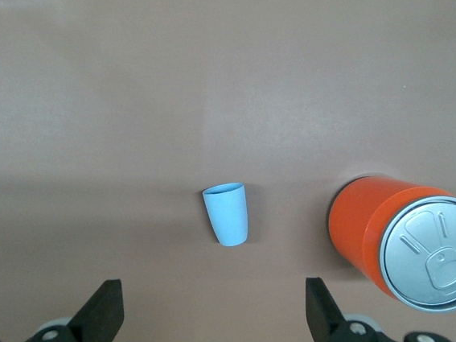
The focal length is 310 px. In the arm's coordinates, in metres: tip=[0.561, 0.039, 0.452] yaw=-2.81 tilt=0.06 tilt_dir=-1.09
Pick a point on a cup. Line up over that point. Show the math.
Cup: pixel (225, 199)
Going straight down, the gripper lands at: (229, 190)
Error right in the picture ≈ -0.007 m
Error up in the picture ≈ -0.014 m
Picture right, in the arm's axes = (cos(yaw), sin(yaw)) = (cos(-2.81), sin(-2.81)) = (-0.946, -0.326)
Picture up, in the arm's axes = (-sin(yaw), cos(yaw)) = (0.326, -0.946)
Move = error right * picture right + error up * picture up = -0.007 * (-0.946, -0.326) + (-0.014) * (0.326, -0.946) = (0.002, 0.016) m
New position = tip + move = (0.561, 0.039) + (0.002, 0.016) = (0.563, 0.055) m
Distance to move = sqrt(0.002^2 + 0.016^2) = 0.016 m
Already lined up (within 0.02 m)? 0.016 < 0.02, so yes
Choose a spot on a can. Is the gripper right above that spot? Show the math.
Can: pixel (416, 239)
Going straight down, the gripper lands at: (229, 190)
Error right in the picture ≈ 0.258 m
Error up in the picture ≈ -0.053 m
Picture right, in the arm's axes = (cos(yaw), sin(yaw)) = (cos(-2.81), sin(-2.81)) = (-0.946, -0.326)
Picture up, in the arm's axes = (-sin(yaw), cos(yaw)) = (0.326, -0.946)
Move = error right * picture right + error up * picture up = 0.258 * (-0.946, -0.326) + (-0.053) * (0.326, -0.946) = (-0.261, -0.034) m
New position = tip + move = (0.561, 0.039) + (-0.261, -0.034) = (0.300, 0.005) m
Distance to move = sqrt((-0.261)^2 + (-0.034)^2) = 0.263 m
Lined up (within 0.02 m)? 0.263 >= 0.02, so no
